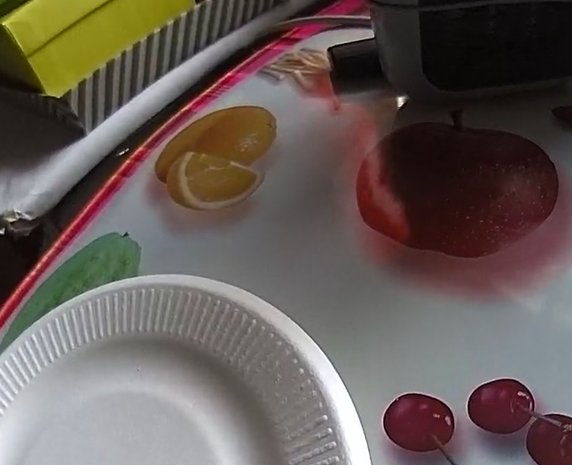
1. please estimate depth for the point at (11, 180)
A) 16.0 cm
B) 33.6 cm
B
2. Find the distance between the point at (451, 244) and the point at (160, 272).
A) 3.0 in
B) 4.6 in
B
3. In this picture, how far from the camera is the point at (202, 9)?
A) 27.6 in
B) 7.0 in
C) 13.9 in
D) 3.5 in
C
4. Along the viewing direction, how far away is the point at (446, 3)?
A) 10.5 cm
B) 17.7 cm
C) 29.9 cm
B
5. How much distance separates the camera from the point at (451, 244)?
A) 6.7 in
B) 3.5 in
A
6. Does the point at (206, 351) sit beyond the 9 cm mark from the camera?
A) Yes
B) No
A
